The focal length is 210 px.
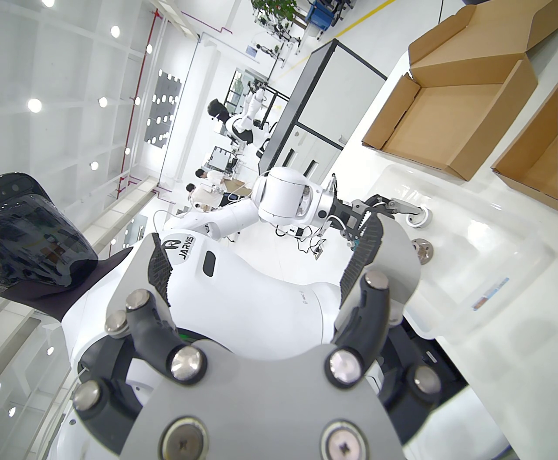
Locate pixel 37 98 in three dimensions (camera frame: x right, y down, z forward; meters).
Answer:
(-3.836, -2.140, 3.235)

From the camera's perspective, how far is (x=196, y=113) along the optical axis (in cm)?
552.0

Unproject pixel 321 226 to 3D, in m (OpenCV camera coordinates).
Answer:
(0.104, 0.004, 0.398)

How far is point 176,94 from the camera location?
17.859 ft

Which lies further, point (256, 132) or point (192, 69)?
point (192, 69)

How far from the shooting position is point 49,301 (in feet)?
1.13

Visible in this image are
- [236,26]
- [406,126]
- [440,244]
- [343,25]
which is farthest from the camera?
[236,26]

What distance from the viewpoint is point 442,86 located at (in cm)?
48.7

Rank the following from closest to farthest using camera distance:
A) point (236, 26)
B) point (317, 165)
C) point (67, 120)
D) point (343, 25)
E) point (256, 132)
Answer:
1. point (317, 165)
2. point (256, 132)
3. point (343, 25)
4. point (67, 120)
5. point (236, 26)

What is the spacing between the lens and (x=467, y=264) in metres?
0.33

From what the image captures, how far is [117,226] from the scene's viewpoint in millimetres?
5732

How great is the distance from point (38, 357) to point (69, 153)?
3987 millimetres

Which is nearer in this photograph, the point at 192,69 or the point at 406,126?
the point at 406,126

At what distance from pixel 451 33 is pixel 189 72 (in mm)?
6216

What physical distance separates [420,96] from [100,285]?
2.878 ft

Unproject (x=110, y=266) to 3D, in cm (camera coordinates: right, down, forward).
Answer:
(-29.4, 8.0, 39.5)

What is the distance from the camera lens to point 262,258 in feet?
10.89

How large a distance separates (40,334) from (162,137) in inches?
199.71

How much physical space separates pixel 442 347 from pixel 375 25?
353.2 cm

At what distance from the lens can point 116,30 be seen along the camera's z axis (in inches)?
158.39

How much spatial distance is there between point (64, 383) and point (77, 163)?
14.578 feet

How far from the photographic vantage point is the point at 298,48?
168.99 inches
